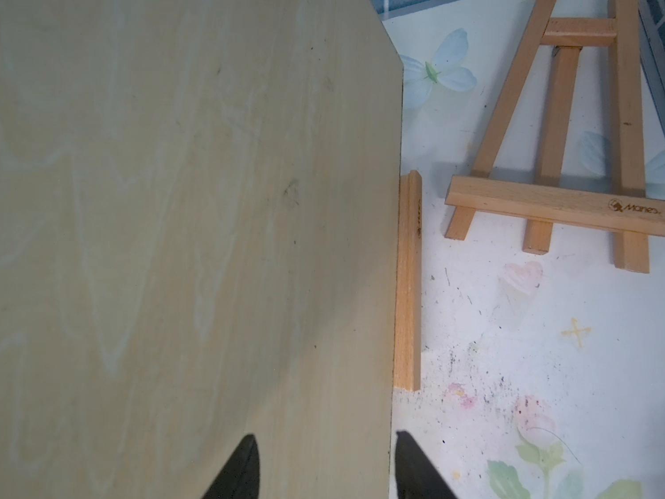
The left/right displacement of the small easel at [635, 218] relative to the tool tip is twenty-seven centimetres right.
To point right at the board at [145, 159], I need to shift seven centimetres left and seven centimetres up.
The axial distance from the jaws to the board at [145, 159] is five centimetres.
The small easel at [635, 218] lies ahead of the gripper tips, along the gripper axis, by nineteen centimetres.
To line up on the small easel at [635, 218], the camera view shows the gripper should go up.
